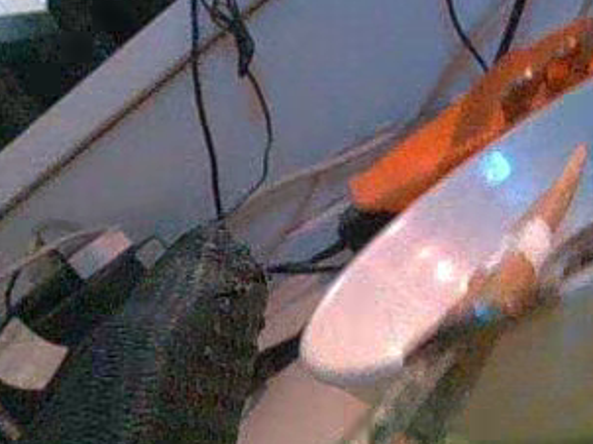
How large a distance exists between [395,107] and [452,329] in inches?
18.07

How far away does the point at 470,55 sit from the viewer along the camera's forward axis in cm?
55.2

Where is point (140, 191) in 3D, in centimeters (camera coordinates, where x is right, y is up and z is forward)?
(-12.7, 2.5, 67.4)

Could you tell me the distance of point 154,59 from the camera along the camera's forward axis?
0.62 m

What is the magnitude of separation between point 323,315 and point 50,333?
402 mm

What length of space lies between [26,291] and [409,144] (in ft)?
1.19

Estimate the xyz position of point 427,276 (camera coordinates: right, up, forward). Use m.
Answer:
(0.045, -0.018, 0.270)

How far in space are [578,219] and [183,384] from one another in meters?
0.20

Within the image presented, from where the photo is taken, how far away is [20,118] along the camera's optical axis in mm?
712

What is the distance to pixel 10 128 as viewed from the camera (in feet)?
2.38

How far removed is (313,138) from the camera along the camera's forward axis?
609 mm

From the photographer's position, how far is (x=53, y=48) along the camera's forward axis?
28.61 inches

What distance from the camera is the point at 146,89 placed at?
0.63m

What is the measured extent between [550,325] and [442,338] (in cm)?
2.0

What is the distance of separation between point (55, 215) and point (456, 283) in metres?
0.51

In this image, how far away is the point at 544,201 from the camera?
218 mm

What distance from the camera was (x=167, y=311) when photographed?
0.08 metres

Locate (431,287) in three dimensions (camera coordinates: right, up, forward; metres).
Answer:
(0.045, -0.022, 0.265)
